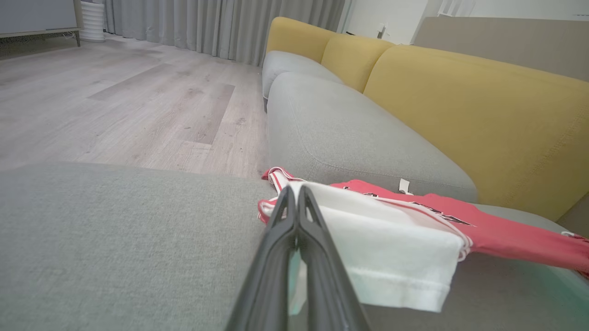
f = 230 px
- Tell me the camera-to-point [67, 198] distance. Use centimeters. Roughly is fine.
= 23
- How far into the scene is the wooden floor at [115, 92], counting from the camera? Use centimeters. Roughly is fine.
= 132
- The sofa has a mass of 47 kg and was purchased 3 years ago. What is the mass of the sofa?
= The sofa has a mass of 47 kg.
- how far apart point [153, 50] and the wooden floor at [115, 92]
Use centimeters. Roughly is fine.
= 154
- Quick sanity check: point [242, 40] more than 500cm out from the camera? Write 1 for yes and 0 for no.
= 0
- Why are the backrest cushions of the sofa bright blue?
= The backrest cushions are yellow, not blue.
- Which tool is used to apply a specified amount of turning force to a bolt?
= A torque wrench
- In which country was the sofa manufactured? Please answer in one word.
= Unknown
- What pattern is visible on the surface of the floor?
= Wood-grain planks
